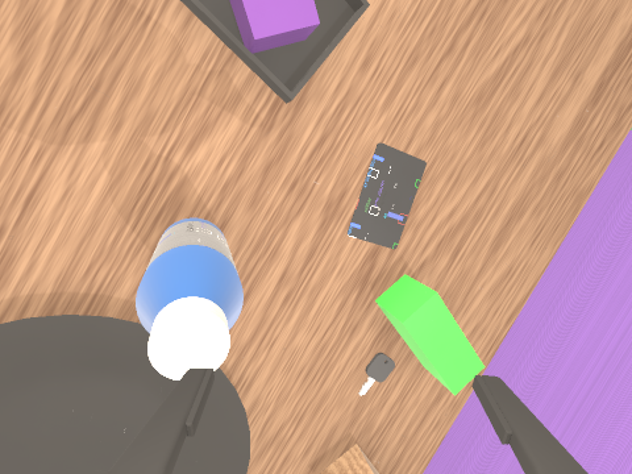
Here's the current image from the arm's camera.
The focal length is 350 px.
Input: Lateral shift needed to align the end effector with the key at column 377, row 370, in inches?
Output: Around 2.0 inches right.
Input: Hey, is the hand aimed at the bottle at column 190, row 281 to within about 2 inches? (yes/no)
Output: No
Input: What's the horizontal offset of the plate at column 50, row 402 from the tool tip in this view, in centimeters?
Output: 20.8 centimeters left, more or less.
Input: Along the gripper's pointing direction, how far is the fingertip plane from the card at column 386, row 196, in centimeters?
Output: Approx. 22.0 centimeters.
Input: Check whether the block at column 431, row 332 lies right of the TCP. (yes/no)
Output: Yes
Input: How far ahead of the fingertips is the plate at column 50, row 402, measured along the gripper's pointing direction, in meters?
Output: Approx. 0.107 meters.
